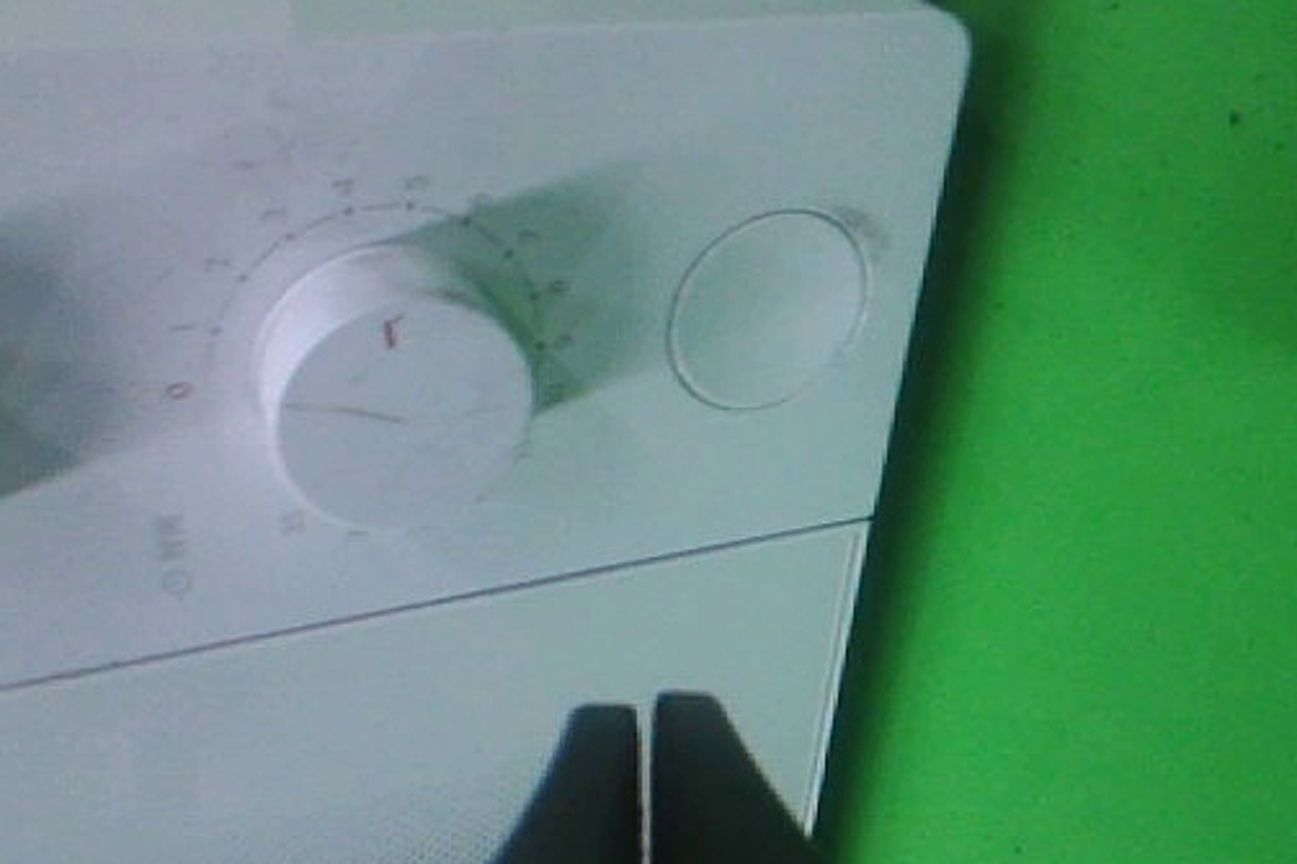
Question: Determine the physical width of the round button. In cm, please. Leave out the unit.
Answer: 3.5

Question: Depth reading at the round button, in cm? Leave out the unit.
Answer: 20.4

Question: Tell me how far into the scene the timer dial sits, measured from the camera. In cm, please. Leave out the unit.
Answer: 17.2

